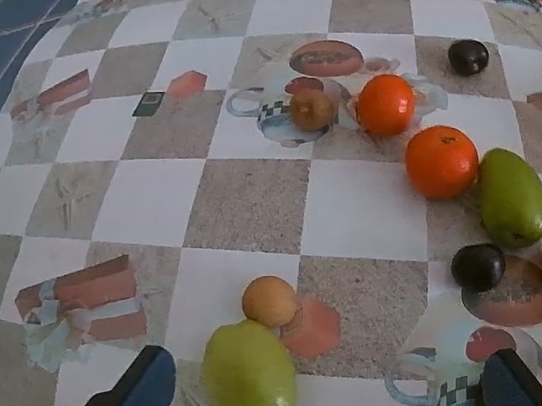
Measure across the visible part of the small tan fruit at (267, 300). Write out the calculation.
Actual size ≈ 2.5 cm
Endpoints: (245, 289), (294, 313)
Apparent size = √((294 - 245)² + (313 - 289)²) = 55 px
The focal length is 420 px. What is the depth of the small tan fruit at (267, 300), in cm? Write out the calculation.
Depth = focal length · actual size / apparent size = 420 · 2.5 / 55 = 19.1 cm
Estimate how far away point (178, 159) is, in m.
0.253
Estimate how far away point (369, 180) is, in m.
0.235
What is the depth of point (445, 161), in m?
0.202
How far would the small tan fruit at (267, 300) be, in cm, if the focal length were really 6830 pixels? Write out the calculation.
Depth = focal length · actual size / apparent size = 6830 · 2.5 / 55 = 310.5 cm
